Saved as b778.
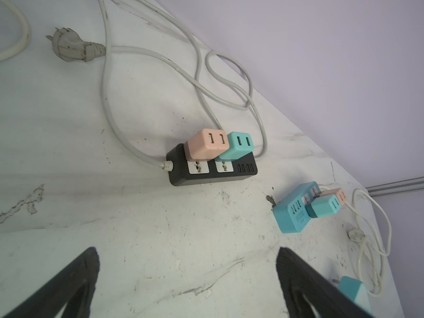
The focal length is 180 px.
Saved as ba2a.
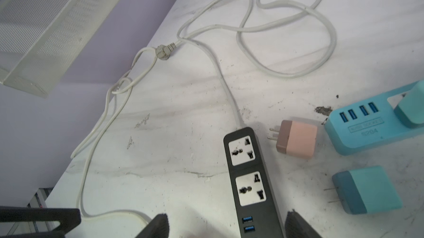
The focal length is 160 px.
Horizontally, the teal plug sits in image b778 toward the right.
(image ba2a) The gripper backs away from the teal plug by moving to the left.
